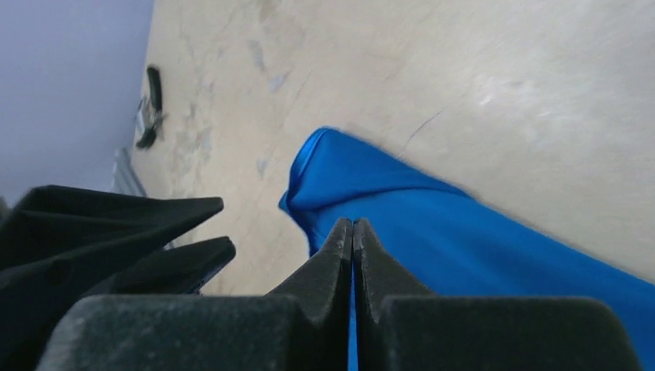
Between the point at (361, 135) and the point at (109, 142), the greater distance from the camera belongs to the point at (109, 142).
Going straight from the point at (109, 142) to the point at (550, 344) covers 714 millimeters.
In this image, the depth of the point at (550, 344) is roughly 30 millimeters.
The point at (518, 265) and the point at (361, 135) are 120 millimeters apart.
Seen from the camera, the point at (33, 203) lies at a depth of 179 millimeters.
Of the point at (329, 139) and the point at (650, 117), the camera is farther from the point at (329, 139).
